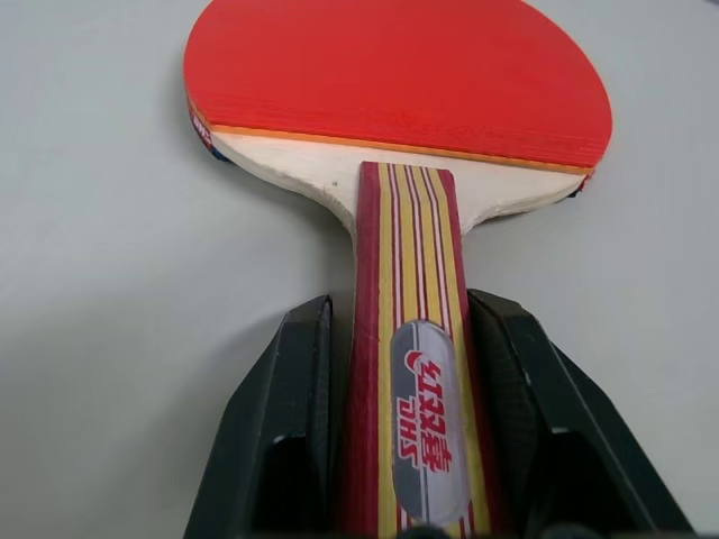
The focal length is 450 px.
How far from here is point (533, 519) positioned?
63 millimetres

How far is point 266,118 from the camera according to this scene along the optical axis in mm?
112

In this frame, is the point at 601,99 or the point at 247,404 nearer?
the point at 247,404

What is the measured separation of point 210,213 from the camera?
11.7 cm

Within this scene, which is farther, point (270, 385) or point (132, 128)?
point (132, 128)

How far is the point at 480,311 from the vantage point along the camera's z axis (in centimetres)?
8.3

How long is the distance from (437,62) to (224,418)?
0.391ft

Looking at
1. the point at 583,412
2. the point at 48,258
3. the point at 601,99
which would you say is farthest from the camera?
the point at 601,99

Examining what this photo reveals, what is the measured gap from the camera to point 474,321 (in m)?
0.085

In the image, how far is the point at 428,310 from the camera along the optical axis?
8.5cm

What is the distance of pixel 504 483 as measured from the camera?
69mm

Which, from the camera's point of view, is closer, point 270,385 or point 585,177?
point 270,385

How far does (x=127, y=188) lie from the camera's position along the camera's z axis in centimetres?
11.5

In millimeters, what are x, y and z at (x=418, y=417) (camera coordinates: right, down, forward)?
(11, 24, 73)

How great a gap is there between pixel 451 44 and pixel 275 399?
0.412 feet

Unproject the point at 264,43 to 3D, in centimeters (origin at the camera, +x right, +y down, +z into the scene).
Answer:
(-2.5, -6.3, 12.3)

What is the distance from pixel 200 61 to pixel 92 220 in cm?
4.9

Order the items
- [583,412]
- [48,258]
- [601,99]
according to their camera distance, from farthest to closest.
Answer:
[601,99]
[48,258]
[583,412]

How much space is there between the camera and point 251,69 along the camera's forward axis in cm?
11.8

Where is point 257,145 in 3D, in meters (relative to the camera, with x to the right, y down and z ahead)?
(-0.024, -0.030, 0.108)

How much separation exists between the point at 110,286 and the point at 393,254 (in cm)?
6.4

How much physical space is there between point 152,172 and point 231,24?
0.156 ft

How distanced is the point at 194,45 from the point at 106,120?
34mm
